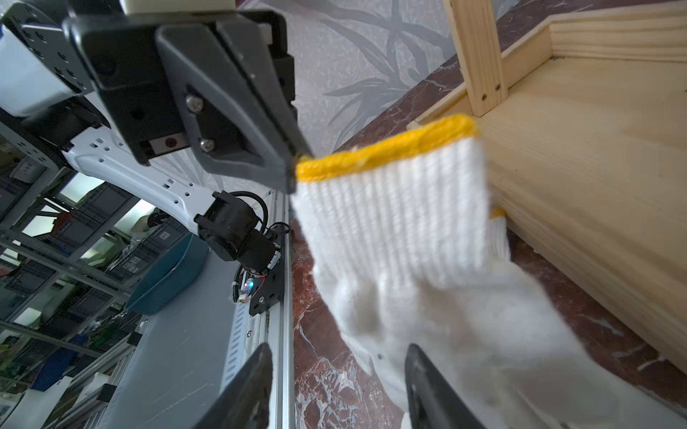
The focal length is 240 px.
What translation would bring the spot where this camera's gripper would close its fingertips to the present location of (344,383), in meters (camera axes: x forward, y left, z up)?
(0.157, -0.008, -0.112)

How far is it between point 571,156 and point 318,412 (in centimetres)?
35.9

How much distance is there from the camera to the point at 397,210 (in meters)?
0.078

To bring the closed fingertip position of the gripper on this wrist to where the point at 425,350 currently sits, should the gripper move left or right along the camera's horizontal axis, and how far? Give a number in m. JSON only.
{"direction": "right", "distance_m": 0.038}

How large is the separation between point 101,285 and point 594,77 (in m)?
3.219

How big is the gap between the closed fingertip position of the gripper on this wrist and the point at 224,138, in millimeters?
114

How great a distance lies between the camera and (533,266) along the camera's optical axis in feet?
0.703

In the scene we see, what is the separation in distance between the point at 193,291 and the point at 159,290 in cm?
9.3

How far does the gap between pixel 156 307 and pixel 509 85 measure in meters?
0.904

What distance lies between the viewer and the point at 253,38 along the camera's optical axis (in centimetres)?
11.4

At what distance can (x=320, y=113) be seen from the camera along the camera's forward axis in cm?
65.1

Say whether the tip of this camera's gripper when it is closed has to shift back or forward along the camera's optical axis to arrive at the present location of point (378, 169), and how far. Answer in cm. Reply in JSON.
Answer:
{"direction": "back", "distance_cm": 1.9}

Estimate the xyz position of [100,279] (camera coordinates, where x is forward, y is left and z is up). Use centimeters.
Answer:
(221.4, 216.2, -54.2)

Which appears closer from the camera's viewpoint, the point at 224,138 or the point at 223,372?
the point at 224,138

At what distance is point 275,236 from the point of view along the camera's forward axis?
0.512 m

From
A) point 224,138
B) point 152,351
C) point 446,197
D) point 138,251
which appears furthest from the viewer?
point 138,251

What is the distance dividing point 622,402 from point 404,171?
18.0cm

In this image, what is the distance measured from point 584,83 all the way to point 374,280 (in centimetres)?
39.1

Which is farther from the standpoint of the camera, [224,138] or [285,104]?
[224,138]

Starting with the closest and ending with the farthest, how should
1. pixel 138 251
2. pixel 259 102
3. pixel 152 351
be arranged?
pixel 259 102, pixel 152 351, pixel 138 251

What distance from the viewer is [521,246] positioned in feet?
0.755

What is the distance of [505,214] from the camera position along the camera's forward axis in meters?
0.232

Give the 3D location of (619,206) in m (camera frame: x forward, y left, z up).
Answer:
(0.200, -0.235, 0.008)

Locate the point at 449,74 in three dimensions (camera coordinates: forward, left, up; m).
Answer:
(0.522, -0.247, 0.285)

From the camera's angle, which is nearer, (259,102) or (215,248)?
(259,102)

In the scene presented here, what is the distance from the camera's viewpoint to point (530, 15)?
18.84 inches

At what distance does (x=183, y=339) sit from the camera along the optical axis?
0.497 metres
